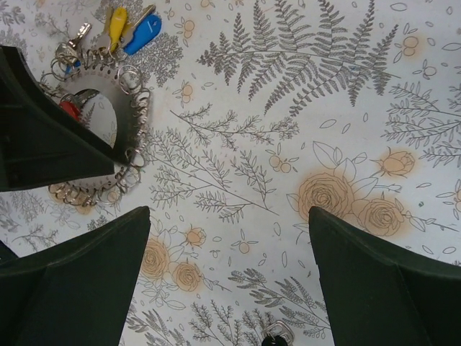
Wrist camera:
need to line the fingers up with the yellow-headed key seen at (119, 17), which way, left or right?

left

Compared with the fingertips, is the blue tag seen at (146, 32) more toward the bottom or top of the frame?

top

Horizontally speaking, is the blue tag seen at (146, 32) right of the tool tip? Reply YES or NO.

NO

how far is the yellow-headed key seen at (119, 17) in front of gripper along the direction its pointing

approximately 8.3 inches

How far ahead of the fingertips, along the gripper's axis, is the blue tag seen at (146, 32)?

approximately 7.9 inches

